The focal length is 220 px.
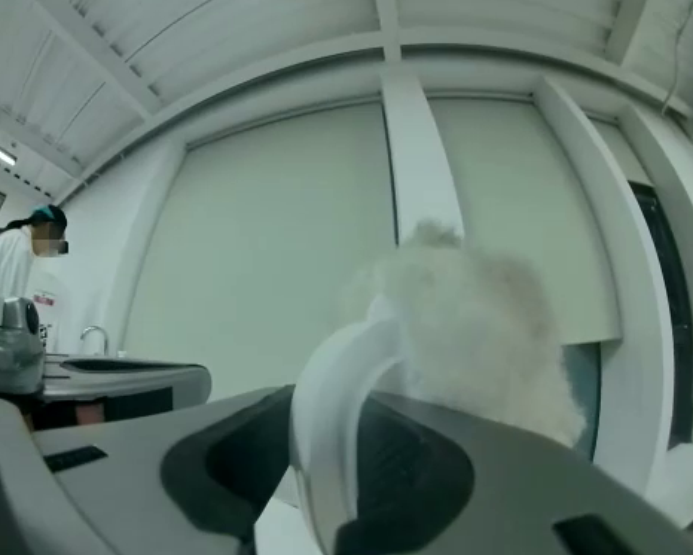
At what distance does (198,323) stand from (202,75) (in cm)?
152.8

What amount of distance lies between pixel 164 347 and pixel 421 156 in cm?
153.0

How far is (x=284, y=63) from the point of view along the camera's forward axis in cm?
98.4

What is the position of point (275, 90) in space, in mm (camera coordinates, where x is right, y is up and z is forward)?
(-402, 1116, 1057)

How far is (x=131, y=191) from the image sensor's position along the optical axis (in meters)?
1.183

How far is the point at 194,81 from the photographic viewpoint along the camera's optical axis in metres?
0.980

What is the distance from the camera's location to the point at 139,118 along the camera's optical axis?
43.51 inches

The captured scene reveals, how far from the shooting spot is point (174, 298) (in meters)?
1.013

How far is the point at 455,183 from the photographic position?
81.4 centimetres

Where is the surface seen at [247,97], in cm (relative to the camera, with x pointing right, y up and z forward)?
(-59.9, 112.5, 109.0)

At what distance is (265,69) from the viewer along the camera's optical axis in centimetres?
100.6

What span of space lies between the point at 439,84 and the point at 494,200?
0.764 m

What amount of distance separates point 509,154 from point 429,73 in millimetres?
641

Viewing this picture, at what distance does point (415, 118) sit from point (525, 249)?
0.743 meters

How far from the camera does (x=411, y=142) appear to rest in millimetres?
871

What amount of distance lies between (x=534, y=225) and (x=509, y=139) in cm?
44.5

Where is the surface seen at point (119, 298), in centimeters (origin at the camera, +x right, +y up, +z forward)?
(-137.9, -14.1, 99.6)

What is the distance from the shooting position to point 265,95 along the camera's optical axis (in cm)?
107.1
